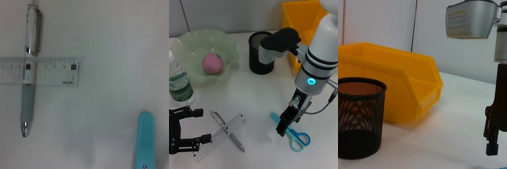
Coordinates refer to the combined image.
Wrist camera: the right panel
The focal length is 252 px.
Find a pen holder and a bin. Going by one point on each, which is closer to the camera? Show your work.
Pen holder: pixel (357, 114), depth ~ 36.5 cm
Bin: pixel (393, 77), depth ~ 46.7 cm
Comparison: 36.5 < 46.7
Answer: pen holder
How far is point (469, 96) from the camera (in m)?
0.72
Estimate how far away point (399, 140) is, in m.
0.45
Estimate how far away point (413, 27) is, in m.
0.94
